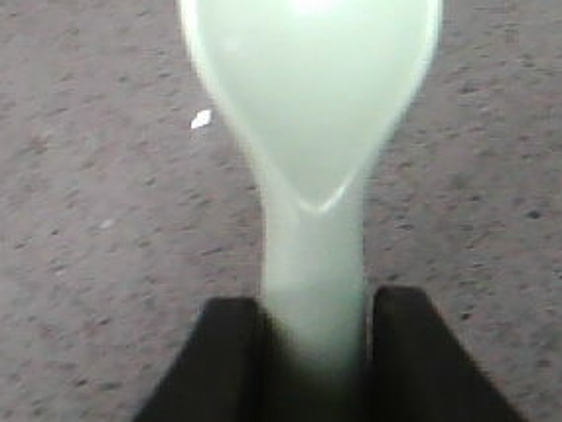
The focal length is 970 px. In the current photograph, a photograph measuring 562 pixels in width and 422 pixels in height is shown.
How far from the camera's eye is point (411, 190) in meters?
0.36

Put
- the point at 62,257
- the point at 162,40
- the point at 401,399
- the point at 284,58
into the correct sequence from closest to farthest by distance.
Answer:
the point at 401,399 → the point at 284,58 → the point at 62,257 → the point at 162,40

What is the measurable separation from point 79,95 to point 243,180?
69 mm

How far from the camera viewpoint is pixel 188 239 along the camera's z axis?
0.35 m

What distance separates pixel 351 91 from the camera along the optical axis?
128 mm

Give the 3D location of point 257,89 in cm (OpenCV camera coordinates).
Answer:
(-0.3, -1.6, 13.0)

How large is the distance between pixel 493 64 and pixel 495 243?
7.1cm

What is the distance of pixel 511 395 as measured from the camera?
0.32 metres

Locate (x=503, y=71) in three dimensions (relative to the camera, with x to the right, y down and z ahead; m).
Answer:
(0.086, -0.053, 0.370)

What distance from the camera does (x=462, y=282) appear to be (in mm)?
344

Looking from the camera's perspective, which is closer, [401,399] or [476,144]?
[401,399]

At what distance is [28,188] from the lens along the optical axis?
35.4cm

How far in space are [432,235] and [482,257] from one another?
1.9cm

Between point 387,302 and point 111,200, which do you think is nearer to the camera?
point 387,302

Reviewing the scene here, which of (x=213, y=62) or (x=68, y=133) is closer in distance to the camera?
(x=213, y=62)

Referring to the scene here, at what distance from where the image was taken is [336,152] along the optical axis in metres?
0.12

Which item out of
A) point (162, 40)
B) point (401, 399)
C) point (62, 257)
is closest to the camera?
point (401, 399)

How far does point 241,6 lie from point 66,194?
0.765 feet

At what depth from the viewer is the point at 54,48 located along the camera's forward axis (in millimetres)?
372

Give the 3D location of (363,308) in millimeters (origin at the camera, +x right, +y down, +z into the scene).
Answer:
(10, 12, 118)

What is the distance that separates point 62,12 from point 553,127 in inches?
7.62

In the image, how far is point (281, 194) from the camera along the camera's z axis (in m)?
0.12
